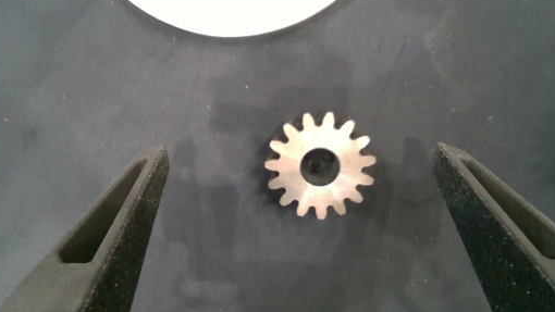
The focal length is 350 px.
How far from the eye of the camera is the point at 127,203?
0.308ft

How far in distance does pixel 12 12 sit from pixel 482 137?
8.38 inches

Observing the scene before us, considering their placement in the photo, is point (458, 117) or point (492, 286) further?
point (458, 117)

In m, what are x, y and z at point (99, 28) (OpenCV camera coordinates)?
(-0.078, -0.056, 0.154)

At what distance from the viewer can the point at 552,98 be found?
0.149m

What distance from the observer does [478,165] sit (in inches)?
4.37

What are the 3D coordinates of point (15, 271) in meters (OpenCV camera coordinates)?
(-0.140, 0.062, 0.181)

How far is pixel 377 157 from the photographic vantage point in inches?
6.21

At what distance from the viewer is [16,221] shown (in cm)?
17.5

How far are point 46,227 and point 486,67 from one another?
0.717ft

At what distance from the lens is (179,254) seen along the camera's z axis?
17.3 centimetres

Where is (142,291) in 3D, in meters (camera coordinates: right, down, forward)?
(-0.071, 0.071, 0.179)

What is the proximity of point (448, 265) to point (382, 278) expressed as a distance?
0.031 m

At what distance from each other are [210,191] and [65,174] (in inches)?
2.84

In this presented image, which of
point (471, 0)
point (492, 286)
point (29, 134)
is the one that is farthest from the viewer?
point (29, 134)

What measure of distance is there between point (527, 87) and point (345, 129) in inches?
3.04

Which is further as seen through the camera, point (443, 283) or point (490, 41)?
point (443, 283)

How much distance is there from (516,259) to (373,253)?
88mm

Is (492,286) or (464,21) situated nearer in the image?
(492,286)

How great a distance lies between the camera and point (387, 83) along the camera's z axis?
152 mm

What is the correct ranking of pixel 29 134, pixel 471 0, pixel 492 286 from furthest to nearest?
pixel 29 134 → pixel 471 0 → pixel 492 286

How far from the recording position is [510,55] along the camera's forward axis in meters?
0.147

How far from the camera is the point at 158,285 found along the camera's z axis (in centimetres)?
17.7
